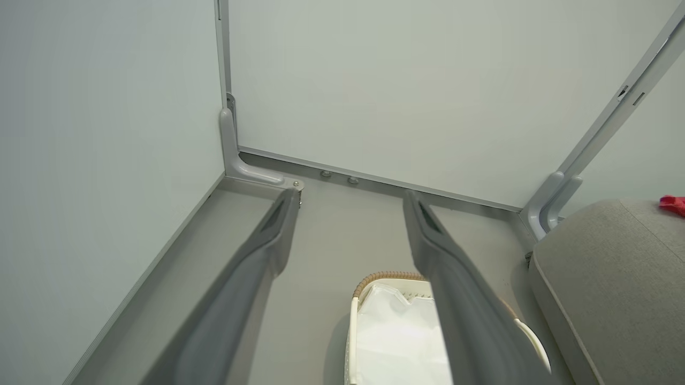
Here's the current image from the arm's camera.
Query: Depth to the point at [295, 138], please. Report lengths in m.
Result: It's 0.798 m away.
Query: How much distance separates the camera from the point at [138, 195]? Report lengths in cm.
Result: 40.6 cm.
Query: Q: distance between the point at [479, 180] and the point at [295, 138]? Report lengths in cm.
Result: Best guess: 60.1 cm.
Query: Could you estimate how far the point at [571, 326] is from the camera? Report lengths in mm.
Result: Roughly 510 mm.
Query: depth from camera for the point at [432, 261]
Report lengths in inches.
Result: About 3.4 in from the camera.
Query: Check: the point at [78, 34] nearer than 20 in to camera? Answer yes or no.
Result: Yes
